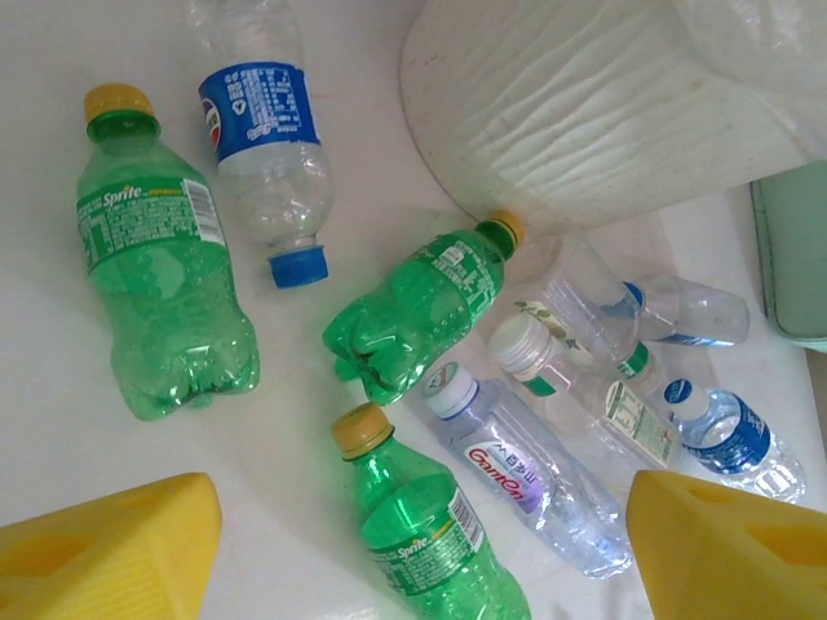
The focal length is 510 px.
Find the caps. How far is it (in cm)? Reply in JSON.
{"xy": [297, 268], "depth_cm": 27.4}
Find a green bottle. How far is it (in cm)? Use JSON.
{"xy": [162, 304], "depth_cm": 21.3}
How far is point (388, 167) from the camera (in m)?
0.354
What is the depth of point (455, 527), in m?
0.260
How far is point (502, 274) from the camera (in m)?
0.319
